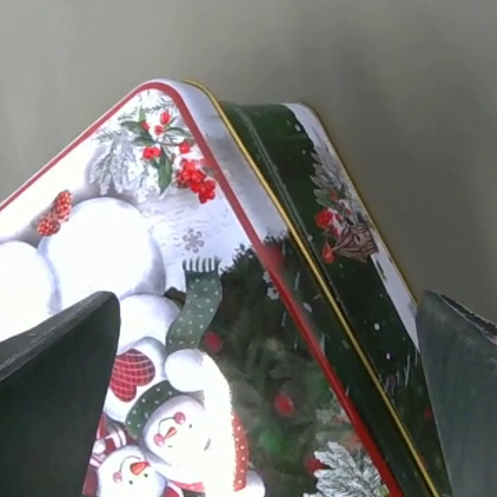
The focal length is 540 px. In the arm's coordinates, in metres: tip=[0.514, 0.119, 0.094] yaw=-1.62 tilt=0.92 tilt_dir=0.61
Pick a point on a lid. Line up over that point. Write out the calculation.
Lid: at (156, 309)
Where the gripper would land: (266, 303)
Gap right in the image ≈ -0.027 m
Gap up in the image ≈ -0.003 m
Image right, in the arm's axes = (cos(yaw), sin(yaw)) = (cos(-1.62), sin(-1.62)) = (-0.049, -0.999)
Image up, in the arm's axes = (-sin(yaw), cos(yaw)) = (0.999, -0.049)
Move = gap right × image right + gap up × image up = -0.027 × (-0.049, -0.999) + (-0.003) × (0.999, -0.049) = (-0.002, 0.027) m
Goal = tip + move = (0.514, 0.119) + (-0.002, 0.027) = (0.512, 0.146) m
Length of the move = √((-0.002)² + 0.027²) = 0.027 m
Lined up before moving (within 0.02 m)? 0.027 ≥ 0.02, so no
